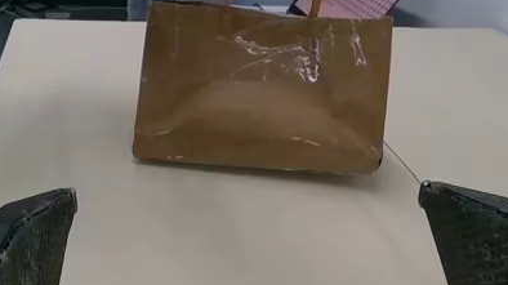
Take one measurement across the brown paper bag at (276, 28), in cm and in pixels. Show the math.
Actual size ≈ 19.1 cm
Endpoints: (148, 19), (391, 37)
Size in pixels = √((391 − 148)² + (37 − 19)²) = 244 px
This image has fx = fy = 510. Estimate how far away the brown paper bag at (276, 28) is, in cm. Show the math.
Depth = focal length × actual size / size in pixels = 510 × 19.1 / 244 = 39.9 cm
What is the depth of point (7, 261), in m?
0.070
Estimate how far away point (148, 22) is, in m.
0.410
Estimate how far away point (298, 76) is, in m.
0.407
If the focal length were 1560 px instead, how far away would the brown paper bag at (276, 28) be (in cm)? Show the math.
Depth = focal length × actual size / size in pixels = 1560 × 19.1 / 244 = 122.1 cm
